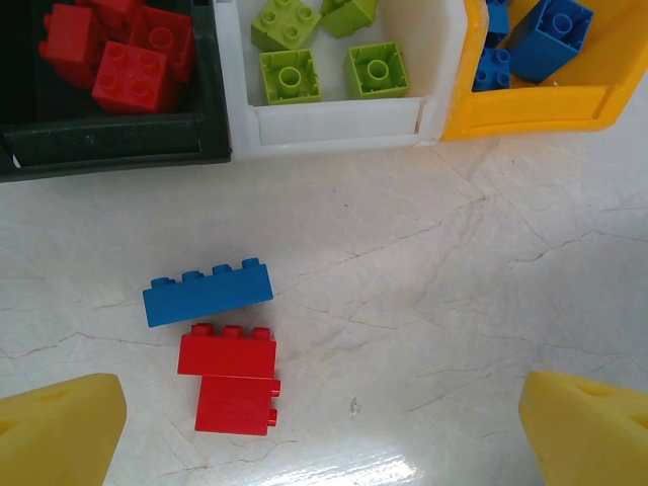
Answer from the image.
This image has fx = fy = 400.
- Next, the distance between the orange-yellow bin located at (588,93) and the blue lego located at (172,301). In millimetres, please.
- about 261 millimetres
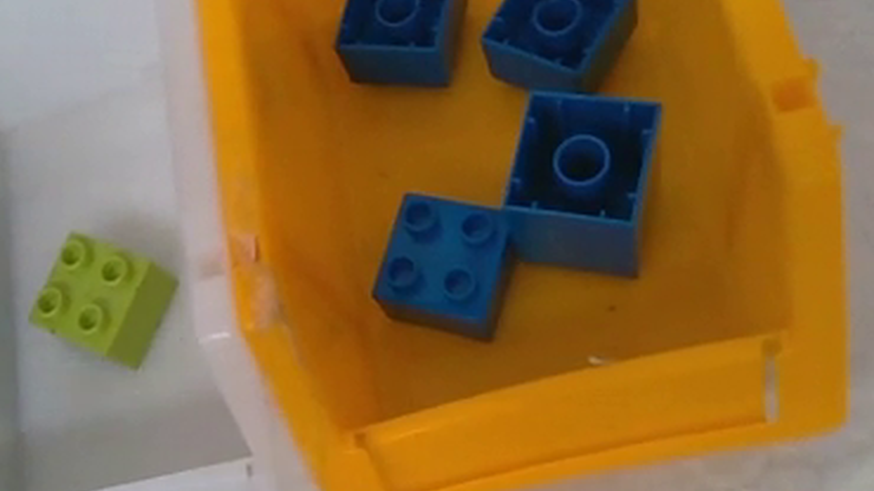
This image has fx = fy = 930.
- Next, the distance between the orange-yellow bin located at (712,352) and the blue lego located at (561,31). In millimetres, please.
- about 114 millimetres
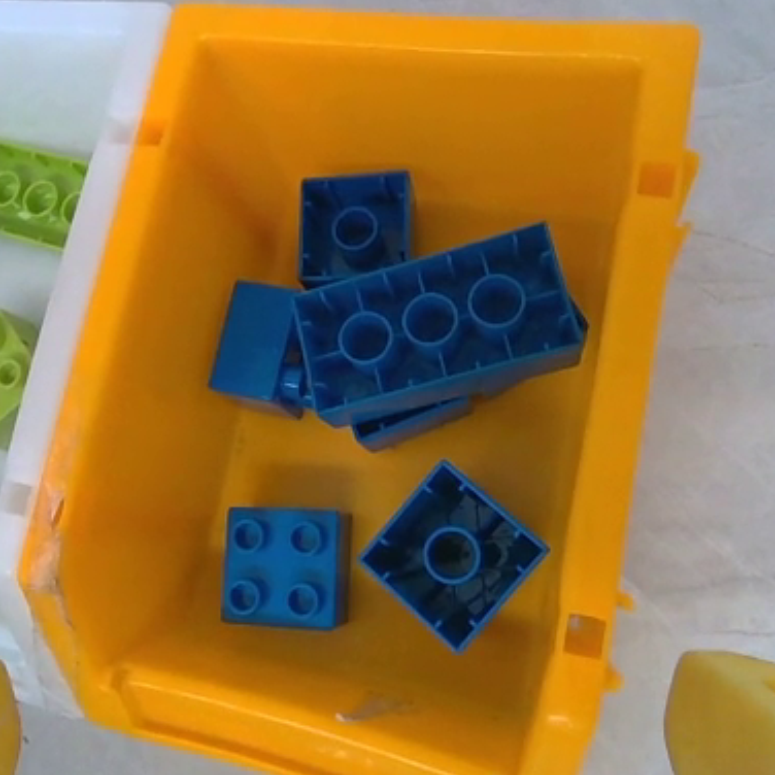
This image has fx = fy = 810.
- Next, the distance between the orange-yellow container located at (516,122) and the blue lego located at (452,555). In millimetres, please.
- about 105 millimetres
